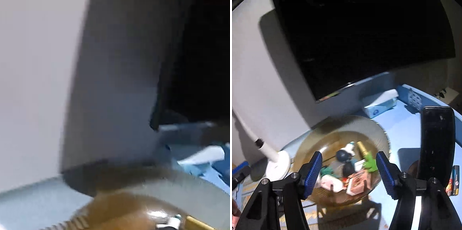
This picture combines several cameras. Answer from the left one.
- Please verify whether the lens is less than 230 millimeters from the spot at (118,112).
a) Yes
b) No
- b)
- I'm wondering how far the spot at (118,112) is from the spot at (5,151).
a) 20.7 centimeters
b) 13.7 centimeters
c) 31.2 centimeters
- a)
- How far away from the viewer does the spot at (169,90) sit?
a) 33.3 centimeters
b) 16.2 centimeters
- a)
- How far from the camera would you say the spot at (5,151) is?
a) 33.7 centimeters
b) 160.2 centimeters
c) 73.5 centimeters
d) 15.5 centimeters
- a)
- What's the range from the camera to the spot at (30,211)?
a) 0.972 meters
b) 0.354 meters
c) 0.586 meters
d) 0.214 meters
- b)
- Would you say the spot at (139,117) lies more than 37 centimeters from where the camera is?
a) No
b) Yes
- b)
